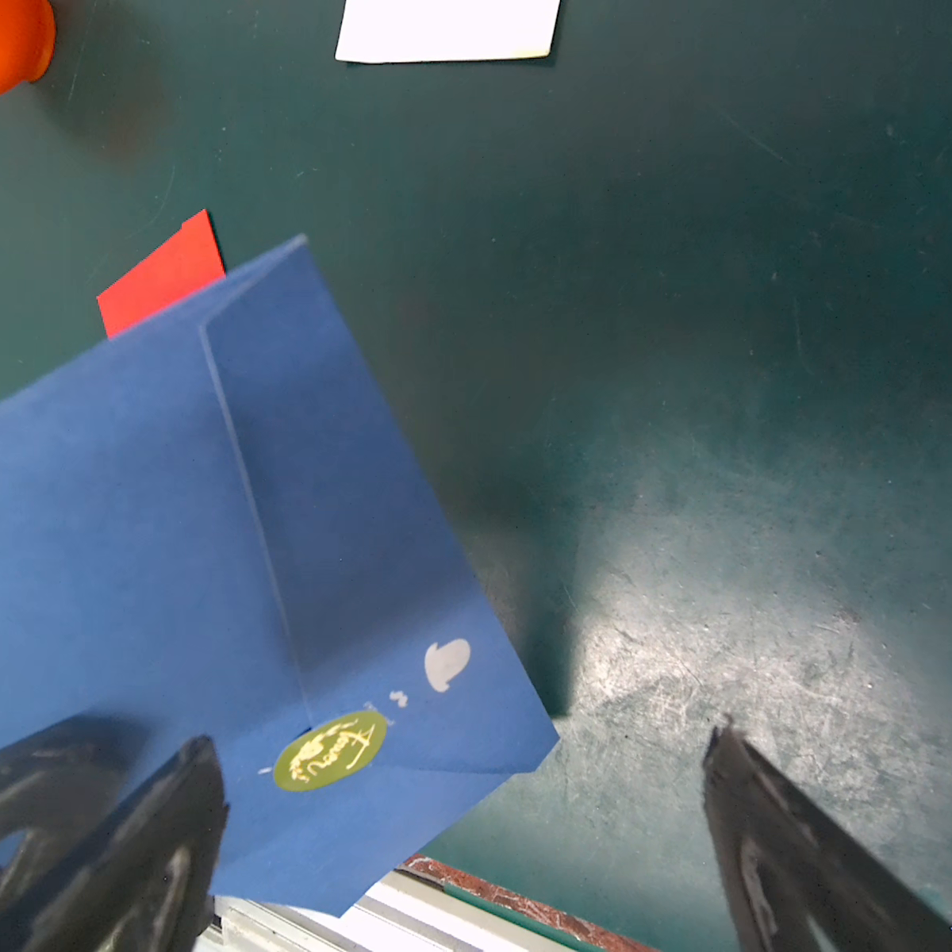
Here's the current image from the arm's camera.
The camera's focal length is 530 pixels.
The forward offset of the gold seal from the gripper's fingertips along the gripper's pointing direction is 0.032 m.
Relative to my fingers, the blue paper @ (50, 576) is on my left.
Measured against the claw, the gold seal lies left.
